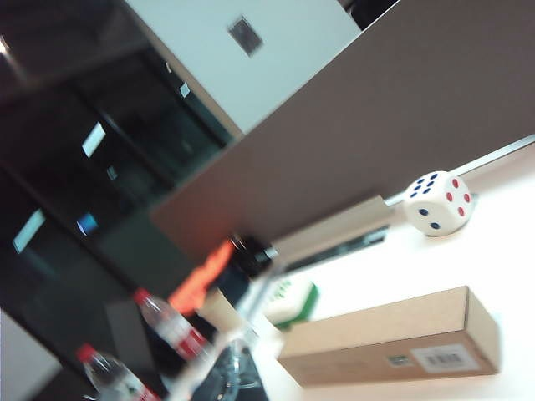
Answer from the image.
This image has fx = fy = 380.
Centering the tool tip on the box at pixel (x=439, y=334) calls for a sideways translation of 7.0 in to the right.
The fingertips would draw even with the box at pixel (x=439, y=334) after a forward move of 8.2 in.
